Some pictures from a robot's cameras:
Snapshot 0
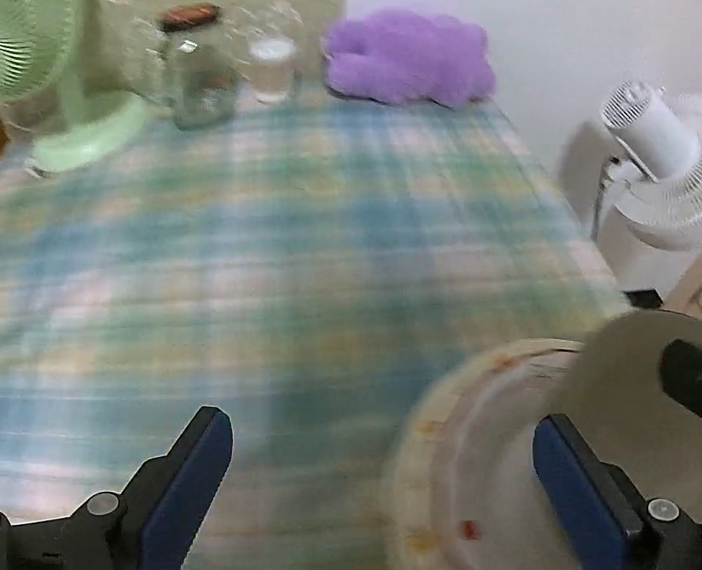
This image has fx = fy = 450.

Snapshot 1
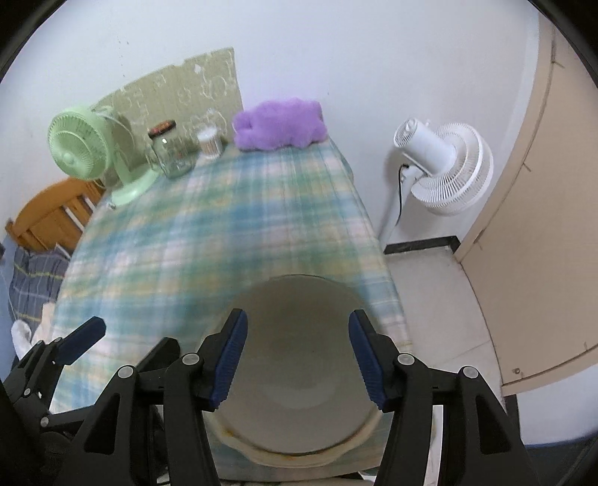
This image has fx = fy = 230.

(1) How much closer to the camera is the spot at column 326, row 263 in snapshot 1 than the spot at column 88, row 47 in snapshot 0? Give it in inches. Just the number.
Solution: 6.2
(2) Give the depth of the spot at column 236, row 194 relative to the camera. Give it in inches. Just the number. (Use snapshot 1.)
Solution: 17.3
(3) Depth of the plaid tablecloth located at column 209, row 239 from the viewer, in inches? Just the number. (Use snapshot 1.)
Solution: 14.8
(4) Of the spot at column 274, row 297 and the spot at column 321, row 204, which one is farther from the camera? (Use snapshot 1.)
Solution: spot at column 321, row 204
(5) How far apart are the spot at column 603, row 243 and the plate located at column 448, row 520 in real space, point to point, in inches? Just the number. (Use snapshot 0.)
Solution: 40.7
